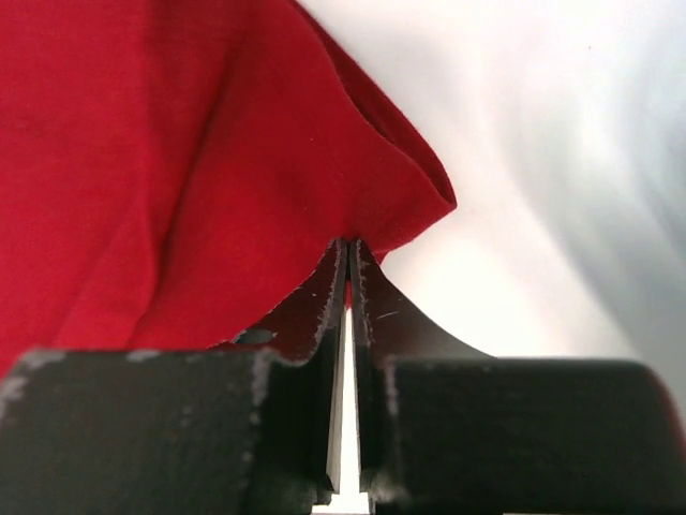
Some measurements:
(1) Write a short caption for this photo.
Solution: A dark two-fingered gripper meets the edge of a red cloth over a white surface.
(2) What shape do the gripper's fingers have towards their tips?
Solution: Tapered to a narrow point
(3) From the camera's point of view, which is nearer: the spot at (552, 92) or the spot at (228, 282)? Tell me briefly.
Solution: That's the spot at (552, 92).
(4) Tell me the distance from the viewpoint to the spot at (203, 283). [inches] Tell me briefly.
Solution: Approximately 8.1 in.
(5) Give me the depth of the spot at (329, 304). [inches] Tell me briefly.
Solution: I'd say 3.7 in.
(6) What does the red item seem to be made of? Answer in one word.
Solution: Fabric
